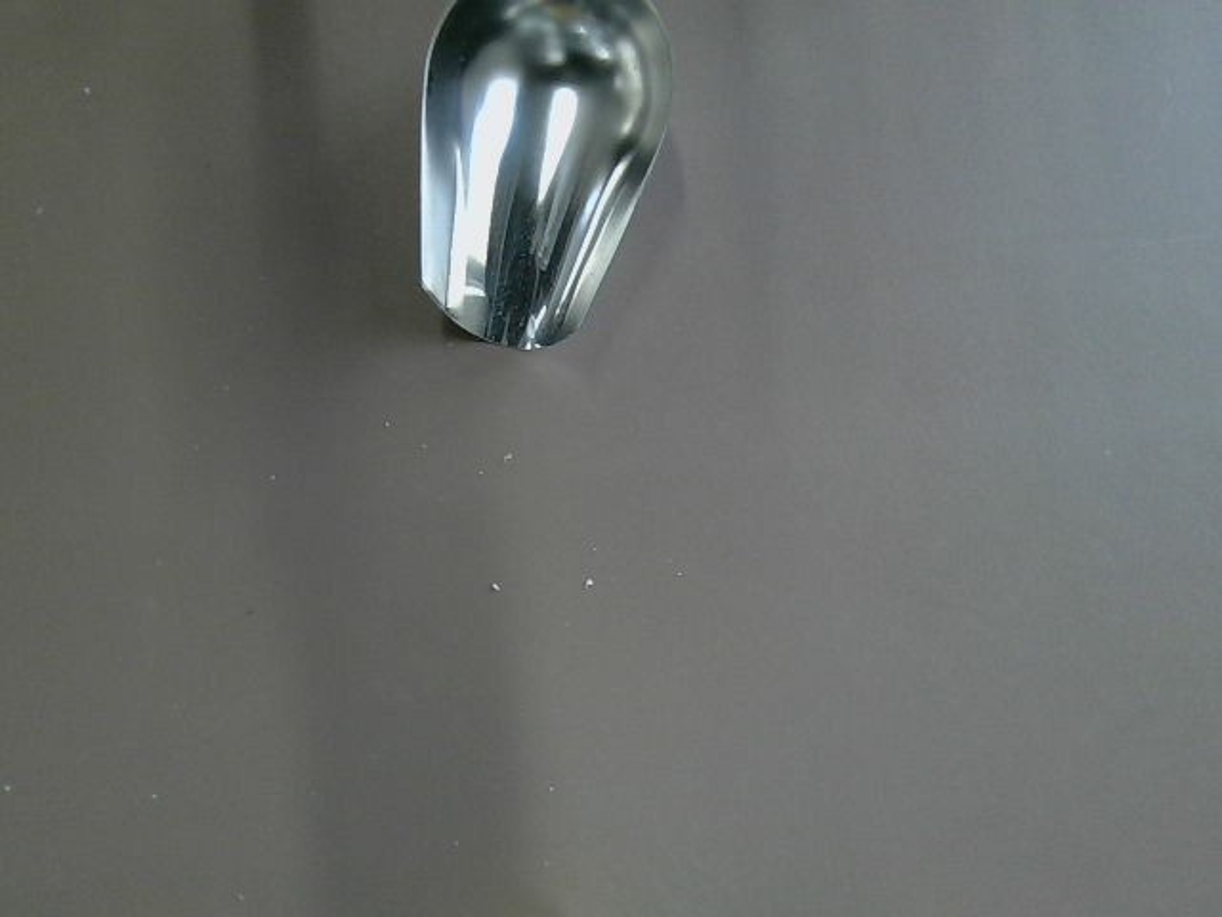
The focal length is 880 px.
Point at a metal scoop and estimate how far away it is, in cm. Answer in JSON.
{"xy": [541, 172], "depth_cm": 35.9}
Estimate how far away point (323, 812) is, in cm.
37.6
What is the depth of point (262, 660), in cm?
37.9
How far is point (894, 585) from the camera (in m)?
0.368
